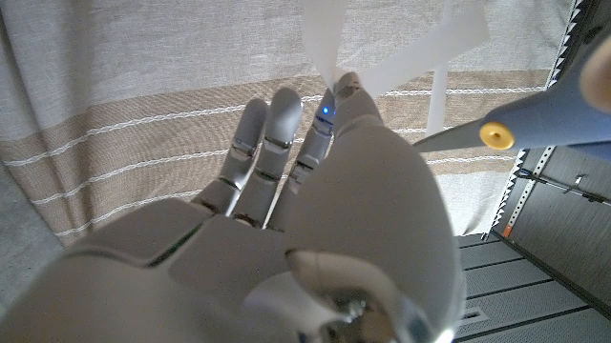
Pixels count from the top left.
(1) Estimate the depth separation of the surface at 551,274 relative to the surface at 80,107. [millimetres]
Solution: 1087 mm
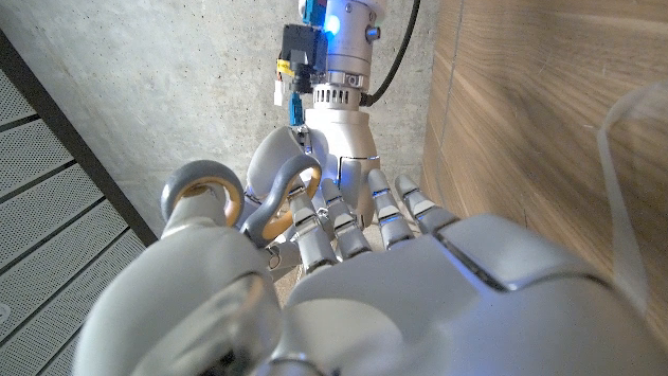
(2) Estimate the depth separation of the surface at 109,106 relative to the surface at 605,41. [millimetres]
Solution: 809 mm
